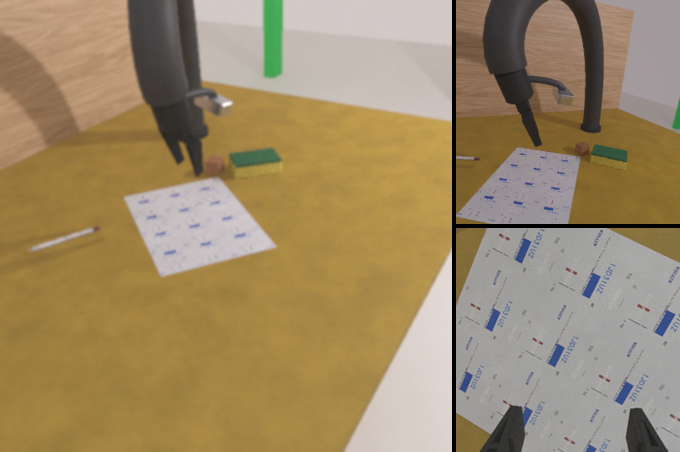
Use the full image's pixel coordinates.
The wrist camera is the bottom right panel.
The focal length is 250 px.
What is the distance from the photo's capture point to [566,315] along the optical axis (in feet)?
0.699

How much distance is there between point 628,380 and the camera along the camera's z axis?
0.676 feet

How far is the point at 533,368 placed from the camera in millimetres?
224

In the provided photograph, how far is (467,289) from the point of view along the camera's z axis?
0.761ft

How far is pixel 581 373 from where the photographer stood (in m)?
0.215

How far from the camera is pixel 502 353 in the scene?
0.230 m

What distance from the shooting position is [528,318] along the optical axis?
221 mm

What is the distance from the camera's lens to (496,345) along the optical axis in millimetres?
231

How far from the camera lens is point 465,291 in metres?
0.233
